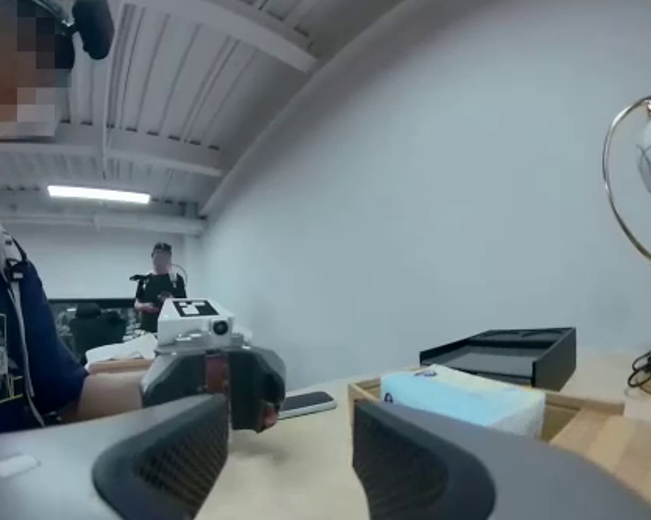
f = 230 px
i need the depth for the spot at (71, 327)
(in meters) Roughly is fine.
1.7 metres
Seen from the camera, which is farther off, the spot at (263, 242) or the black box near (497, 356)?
the spot at (263, 242)
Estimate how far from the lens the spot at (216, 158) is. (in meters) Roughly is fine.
2.7 metres
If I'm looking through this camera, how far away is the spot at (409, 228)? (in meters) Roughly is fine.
1.3 metres
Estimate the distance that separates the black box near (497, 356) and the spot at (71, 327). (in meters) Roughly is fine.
3.4 metres
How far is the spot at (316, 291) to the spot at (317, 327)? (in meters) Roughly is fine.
0.3 metres
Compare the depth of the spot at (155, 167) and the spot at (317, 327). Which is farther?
the spot at (155, 167)
